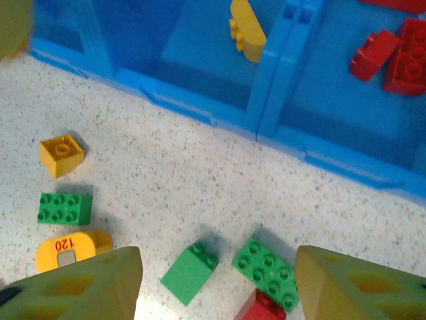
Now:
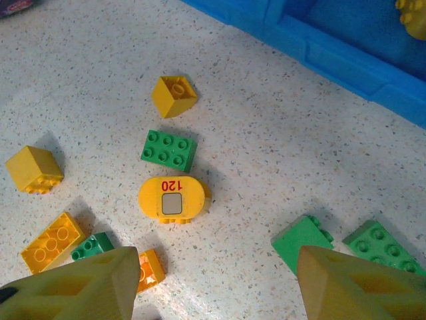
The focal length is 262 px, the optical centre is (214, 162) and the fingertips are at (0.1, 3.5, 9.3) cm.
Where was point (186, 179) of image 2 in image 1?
[77, 235]
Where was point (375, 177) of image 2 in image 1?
[251, 193]
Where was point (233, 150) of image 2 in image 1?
[125, 194]
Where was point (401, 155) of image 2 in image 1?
[270, 168]
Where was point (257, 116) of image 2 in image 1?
[141, 158]
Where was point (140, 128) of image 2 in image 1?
[39, 190]
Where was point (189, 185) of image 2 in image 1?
[79, 241]
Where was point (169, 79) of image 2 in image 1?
[51, 142]
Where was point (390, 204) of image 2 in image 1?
[268, 215]
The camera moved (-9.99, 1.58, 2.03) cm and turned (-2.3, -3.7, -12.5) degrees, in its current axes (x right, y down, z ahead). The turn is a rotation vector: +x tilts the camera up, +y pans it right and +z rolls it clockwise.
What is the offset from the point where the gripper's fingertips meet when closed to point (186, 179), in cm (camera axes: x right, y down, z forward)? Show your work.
In image 1: (77, 235)
Lens distortion: small
Corrected for the turn = (77, 235) rotated by (2.3, 3.7, 12.5) degrees = (88, 194)
Disparity in x = 88 - 186 = -98 px
Pixels from centre = 88 - 214 = -126 px
Depth = (focal length · move right - pixels from centre · move ahead) / disparity = (262 · (-9.99) - (-126) · 2.03) / (-98) = (-2617.38 - (-255.78)) / (-98) = -2361.6 / (-98) = 24.1 cm
Right of the camera = (x - centre x) · depth / focal length = (186 - 214) · 24.1 / 262 = -2.6 cm
Down from the camera = (y - centre y) · depth / focal length = (179 - 162) · 24.1 / 262 = 1.6 cm
From the fingertips = (right, down, depth) - fingertips = (-2.6, 1.6, 24.1) - (0.1, 3.5, 9.3) = (-2.7, -1.9, 14.8) cm
Between the fingers? no
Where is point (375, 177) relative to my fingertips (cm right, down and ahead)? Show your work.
In image 1: (251, 193)
Lens distortion: small
Corrected for the turn = (251, 193) rotated by (2.3, 3.7, 12.5) degrees = (262, 192)
Disparity in x = 262 - 375 = -113 px
Pixels from centre = 262 - 214 = 48 px
Depth = (focal length · move right - pixels from centre · move ahead) / disparity = (262 · (-9.99) - 48 · 2.03) / (-113) = (-2617.38 - 97.44) / (-113) = -2714.82 / (-113) = 24.0 cm
Right of the camera ≈ 15.0 cm
Down from the camera ≈ 1.4 cm
From the fingertips = (right, down, depth) - fingertips = (15.0, 1.4, 24.0) - (0.1, 3.5, 9.3) = (14.9, -2.1, 14.7) cm
Between the fingers? no
